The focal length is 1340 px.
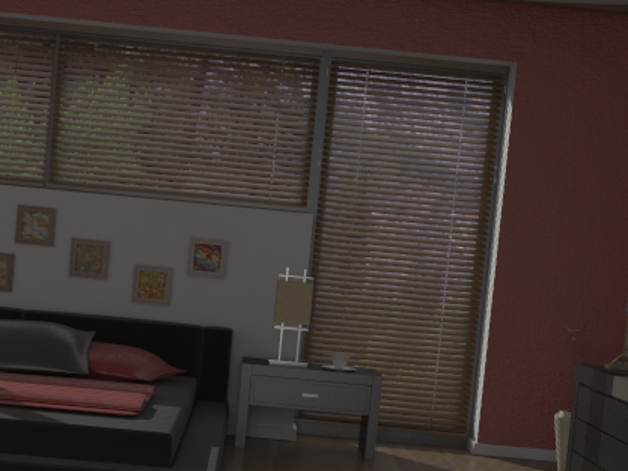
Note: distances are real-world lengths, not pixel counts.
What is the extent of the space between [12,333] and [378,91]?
246 centimetres

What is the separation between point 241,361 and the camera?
7.01 m

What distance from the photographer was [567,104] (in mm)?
7203

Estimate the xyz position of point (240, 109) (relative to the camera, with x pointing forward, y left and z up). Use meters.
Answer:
(7.36, 0.40, 0.69)

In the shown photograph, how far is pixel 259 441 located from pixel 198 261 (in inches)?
39.4

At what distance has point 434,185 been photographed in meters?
7.33

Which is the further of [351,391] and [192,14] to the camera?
[192,14]

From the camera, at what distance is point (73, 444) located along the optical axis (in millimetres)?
4689

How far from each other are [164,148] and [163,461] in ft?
9.68

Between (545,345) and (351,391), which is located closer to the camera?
(351,391)

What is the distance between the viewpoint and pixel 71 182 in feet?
23.8

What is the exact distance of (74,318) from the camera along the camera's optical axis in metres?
6.79

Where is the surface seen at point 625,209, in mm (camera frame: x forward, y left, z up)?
(7212, -1662, 132)

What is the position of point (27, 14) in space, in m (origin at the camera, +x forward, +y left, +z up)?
(7.08, 1.50, 1.16)

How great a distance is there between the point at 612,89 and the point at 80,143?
2.86 m

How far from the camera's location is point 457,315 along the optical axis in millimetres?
7343

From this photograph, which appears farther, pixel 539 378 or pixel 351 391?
pixel 539 378

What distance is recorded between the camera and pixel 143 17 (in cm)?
711

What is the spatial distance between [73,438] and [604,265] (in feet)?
11.6

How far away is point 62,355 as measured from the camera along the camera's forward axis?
6180mm

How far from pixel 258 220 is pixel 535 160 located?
1.51m
